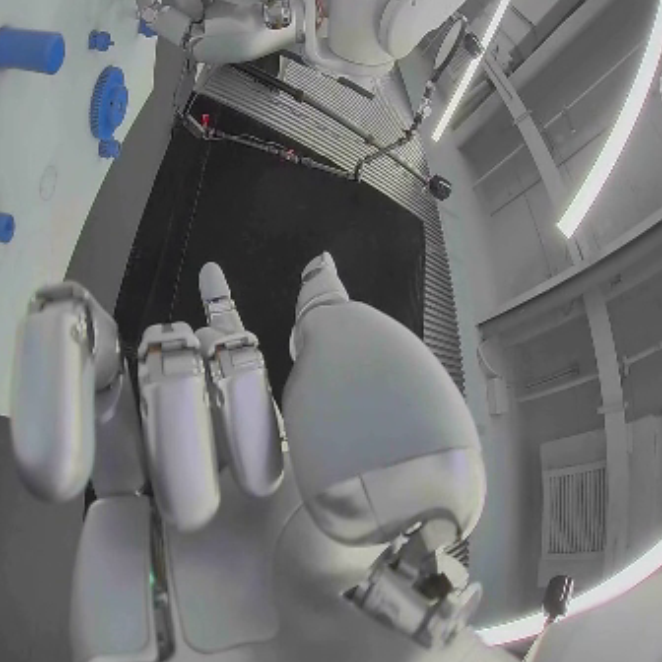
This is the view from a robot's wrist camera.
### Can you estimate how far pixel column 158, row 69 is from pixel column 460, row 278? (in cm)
214.8

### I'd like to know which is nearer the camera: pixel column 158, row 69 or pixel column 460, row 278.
pixel column 158, row 69

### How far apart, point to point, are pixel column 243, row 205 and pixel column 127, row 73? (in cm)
72.4

